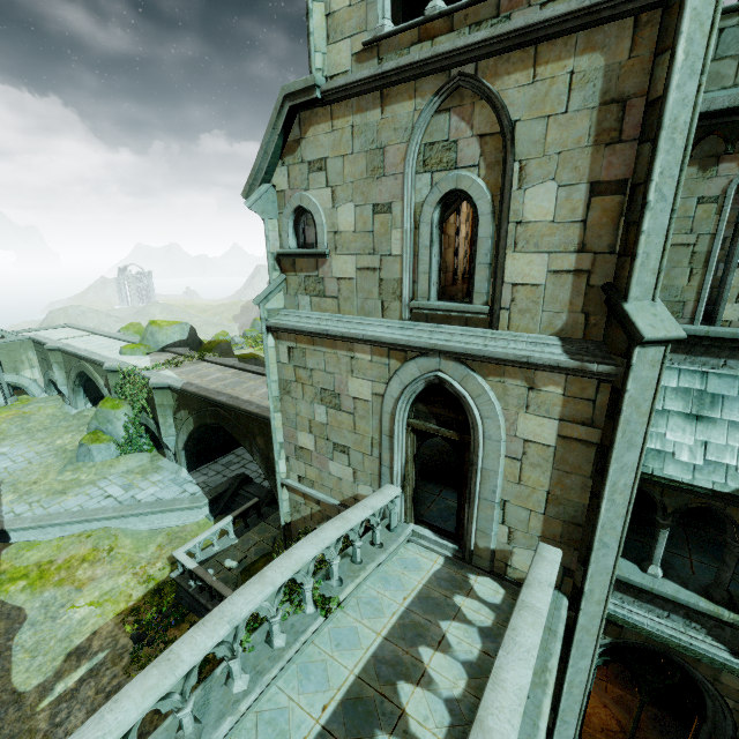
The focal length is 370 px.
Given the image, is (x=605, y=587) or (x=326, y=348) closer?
(x=605, y=587)

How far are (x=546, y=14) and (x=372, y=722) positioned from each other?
9.40 meters

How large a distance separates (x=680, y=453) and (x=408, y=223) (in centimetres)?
625

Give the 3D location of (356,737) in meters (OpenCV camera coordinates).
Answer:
(-0.16, 4.55, 4.57)

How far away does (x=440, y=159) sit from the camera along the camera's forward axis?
625 centimetres

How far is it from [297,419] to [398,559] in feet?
13.5

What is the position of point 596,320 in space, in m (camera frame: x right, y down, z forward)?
(3.38, -0.73, 5.50)

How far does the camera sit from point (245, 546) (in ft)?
47.3

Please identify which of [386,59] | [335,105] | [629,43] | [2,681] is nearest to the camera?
[629,43]

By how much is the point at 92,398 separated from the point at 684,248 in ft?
113

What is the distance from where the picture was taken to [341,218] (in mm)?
7562

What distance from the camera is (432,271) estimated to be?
684 cm

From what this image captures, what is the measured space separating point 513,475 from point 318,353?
482 cm

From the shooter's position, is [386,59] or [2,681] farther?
[2,681]

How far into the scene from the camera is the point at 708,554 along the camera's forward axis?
29.1 ft

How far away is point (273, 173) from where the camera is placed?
823 centimetres

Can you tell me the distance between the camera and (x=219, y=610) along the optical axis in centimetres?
459

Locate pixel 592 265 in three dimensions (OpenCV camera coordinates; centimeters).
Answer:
(324, -151, 536)

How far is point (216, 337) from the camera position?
49750 mm

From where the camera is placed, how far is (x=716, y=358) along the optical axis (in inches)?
264

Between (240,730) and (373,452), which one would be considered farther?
(373,452)

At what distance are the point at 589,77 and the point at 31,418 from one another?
114 ft

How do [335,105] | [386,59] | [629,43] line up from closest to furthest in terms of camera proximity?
[629,43], [386,59], [335,105]
